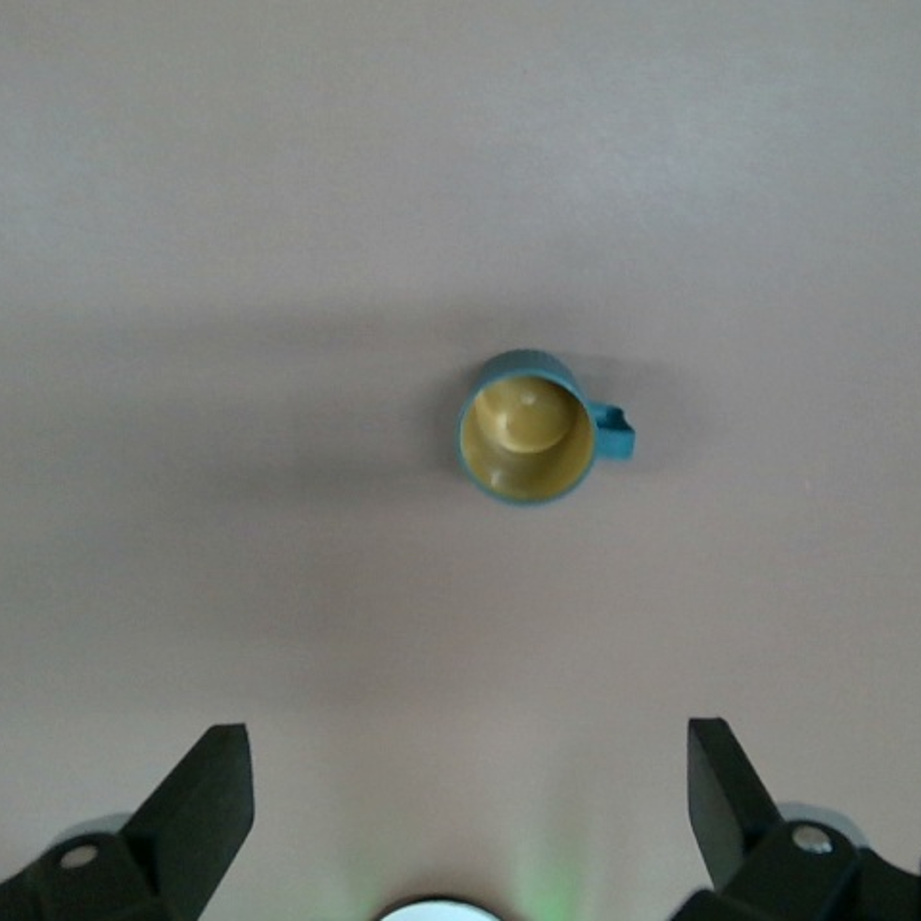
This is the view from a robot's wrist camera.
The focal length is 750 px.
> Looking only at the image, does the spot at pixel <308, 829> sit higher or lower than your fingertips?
The spot at pixel <308, 829> is lower in the image.
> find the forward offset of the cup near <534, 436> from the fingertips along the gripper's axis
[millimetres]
Roughly 363 millimetres.
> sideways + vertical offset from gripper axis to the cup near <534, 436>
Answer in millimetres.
It's 25 millimetres right and 37 millimetres up in the gripper's frame.
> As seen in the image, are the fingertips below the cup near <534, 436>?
Yes.
